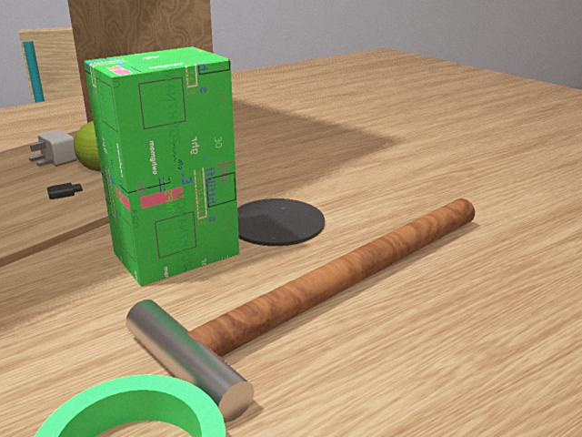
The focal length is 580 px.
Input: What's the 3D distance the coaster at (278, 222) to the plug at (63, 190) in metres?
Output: 0.231 metres
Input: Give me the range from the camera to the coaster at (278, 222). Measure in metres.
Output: 0.560 metres
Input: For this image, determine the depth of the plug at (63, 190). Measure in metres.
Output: 0.597 metres
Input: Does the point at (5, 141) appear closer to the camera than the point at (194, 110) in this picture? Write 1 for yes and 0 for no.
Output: 0
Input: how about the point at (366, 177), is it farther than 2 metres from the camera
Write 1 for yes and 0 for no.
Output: 0
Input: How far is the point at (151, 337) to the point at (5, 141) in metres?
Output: 0.539 metres
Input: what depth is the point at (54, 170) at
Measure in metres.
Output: 0.668 metres
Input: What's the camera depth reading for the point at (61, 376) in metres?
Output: 0.373 metres
